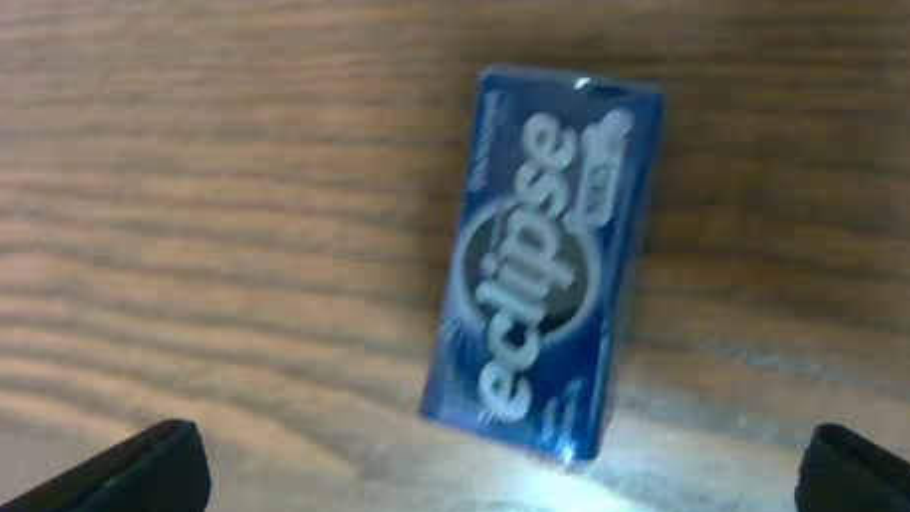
Query: How far would my fingertips travel in a straight line to get to the blue packet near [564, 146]?
Result: 6.2 centimetres
